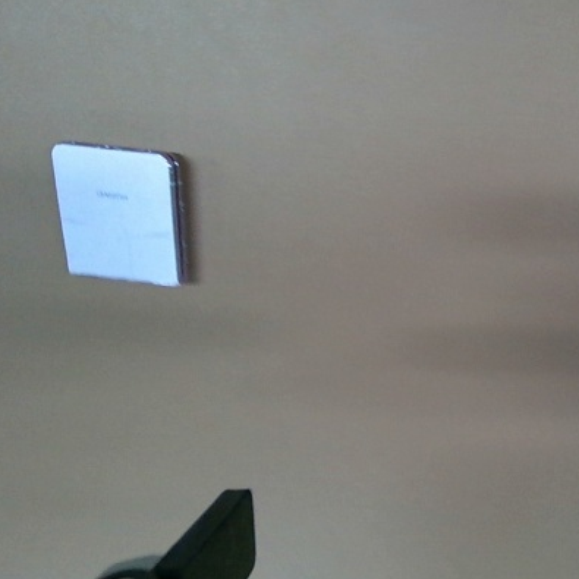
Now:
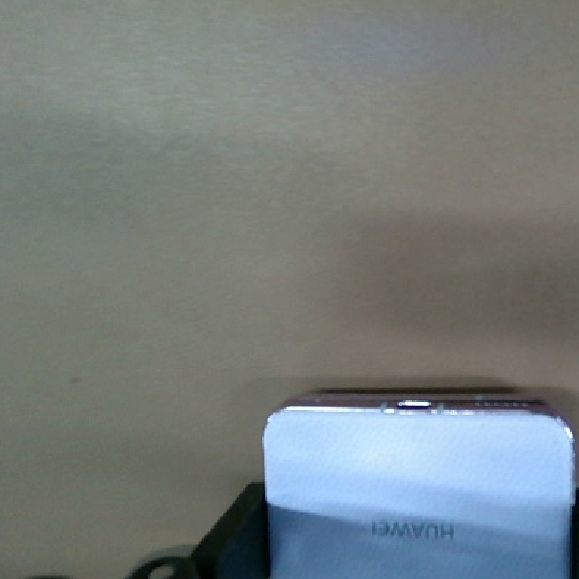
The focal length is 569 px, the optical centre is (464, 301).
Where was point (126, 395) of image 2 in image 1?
[552, 59]
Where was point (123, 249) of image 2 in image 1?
out of view
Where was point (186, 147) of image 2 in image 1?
out of view
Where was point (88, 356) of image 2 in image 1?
[536, 42]
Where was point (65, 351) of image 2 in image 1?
[525, 40]
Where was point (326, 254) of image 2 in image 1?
out of view
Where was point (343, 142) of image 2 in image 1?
out of view
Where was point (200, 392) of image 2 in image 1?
out of view
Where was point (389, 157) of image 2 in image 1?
out of view
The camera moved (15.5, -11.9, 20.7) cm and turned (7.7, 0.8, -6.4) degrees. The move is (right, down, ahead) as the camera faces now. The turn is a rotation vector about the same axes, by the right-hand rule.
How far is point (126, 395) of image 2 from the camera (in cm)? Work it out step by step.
Match in image 1: (552, 59)
Lens distortion: small
Without the rotation = (552, 59) rotated by (-7.7, -0.8, 6.4) degrees = (561, 155)
Parallax in x = 561 - 126 = 435 px
Pixels from centre = 561 - 464 = 97 px
Depth = (focal length * move right - pixels from centre * move ahead) / parallax = (569 * 15.5 - 97 * 20.7) / 435 = (8819.5 - 2007.9) / 435 = 6811.6 / 435 = 15.7 cm
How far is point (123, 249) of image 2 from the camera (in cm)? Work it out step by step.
Match in image 1: out of view, so can't triangulate
Depth ≈ 14.7 cm
